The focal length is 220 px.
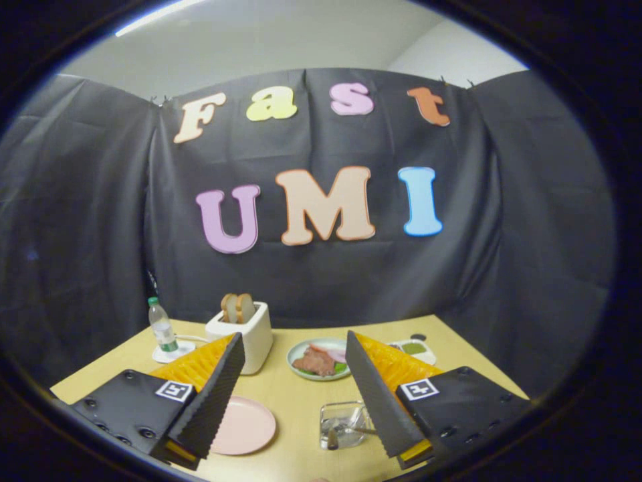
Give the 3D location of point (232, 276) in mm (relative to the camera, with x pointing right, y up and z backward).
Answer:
(-350, -162, -808)

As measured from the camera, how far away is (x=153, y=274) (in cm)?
77.0

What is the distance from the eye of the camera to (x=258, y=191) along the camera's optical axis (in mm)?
778

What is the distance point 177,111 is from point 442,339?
1628 mm

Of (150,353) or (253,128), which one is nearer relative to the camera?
(150,353)

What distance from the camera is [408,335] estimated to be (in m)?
0.63

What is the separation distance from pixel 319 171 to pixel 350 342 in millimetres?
735

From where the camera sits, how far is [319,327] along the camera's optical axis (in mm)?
811

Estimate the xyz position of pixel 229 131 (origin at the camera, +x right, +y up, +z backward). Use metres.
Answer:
(-0.372, 0.542, -0.762)

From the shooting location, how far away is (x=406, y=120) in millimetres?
729

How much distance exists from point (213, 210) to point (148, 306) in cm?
61.3

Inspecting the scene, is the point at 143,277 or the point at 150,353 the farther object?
the point at 143,277

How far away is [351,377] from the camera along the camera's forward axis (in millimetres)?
450

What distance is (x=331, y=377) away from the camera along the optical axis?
426 millimetres

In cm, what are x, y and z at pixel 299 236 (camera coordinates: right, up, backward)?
(-7.8, 1.8, -78.7)

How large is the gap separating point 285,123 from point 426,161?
0.58m

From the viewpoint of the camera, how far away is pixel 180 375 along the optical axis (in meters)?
0.07

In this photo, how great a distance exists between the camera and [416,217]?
761 millimetres

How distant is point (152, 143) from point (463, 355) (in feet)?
5.25

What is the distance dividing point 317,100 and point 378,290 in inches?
36.25
